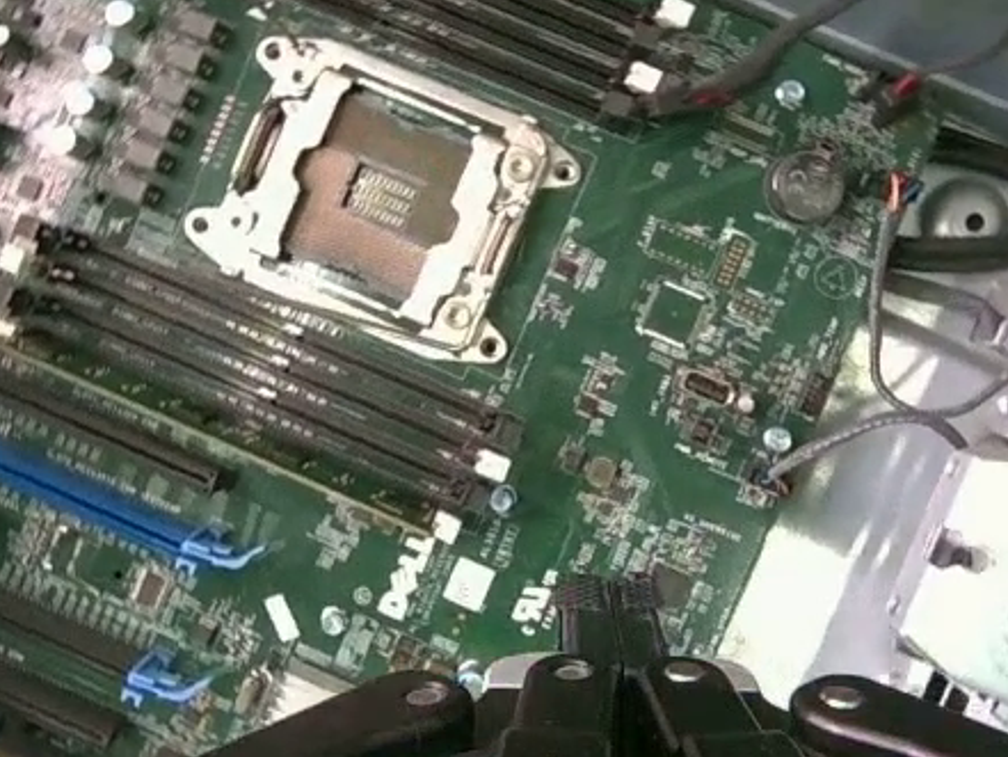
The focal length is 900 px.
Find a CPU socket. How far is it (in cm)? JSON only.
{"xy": [382, 190], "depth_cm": 26.5}
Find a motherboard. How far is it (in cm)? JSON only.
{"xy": [291, 314], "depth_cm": 26.7}
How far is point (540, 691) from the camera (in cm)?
10.5
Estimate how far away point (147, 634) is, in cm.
26.9
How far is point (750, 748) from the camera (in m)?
0.09
